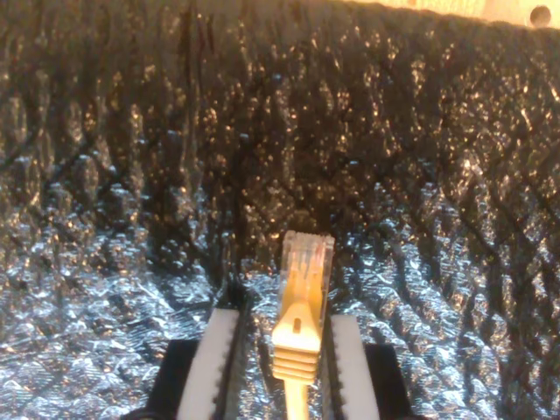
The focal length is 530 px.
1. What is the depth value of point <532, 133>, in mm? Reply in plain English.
Relative to the camera, point <532, 133> sits at a depth of 136 mm.
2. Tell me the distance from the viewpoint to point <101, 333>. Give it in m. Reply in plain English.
The estimated depth of point <101, 333> from the camera is 0.145 m.
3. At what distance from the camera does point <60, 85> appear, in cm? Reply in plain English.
The camera is separated from point <60, 85> by 12.1 cm.
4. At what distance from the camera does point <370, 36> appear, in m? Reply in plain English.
In this image, the depth of point <370, 36> is roughly 0.125 m.
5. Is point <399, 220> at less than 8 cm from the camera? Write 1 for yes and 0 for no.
0
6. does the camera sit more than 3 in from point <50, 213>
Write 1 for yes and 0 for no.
1
